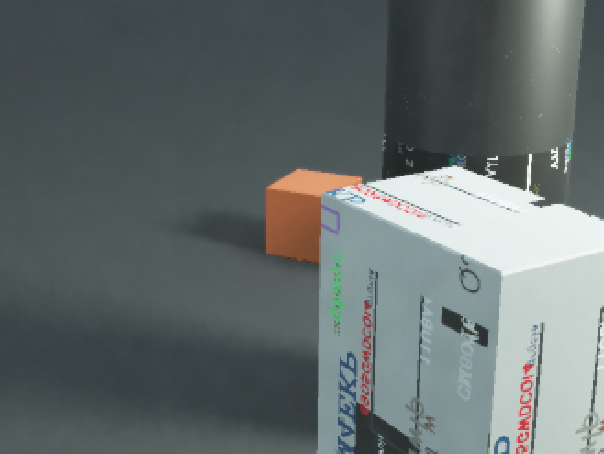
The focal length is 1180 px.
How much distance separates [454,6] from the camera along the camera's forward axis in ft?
1.745

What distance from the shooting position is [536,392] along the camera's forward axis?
0.381 metres

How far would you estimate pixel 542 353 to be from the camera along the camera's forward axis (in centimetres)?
37.7

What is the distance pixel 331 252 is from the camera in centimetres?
43.2

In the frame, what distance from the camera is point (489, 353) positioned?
0.369 metres

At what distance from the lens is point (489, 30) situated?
0.532 meters
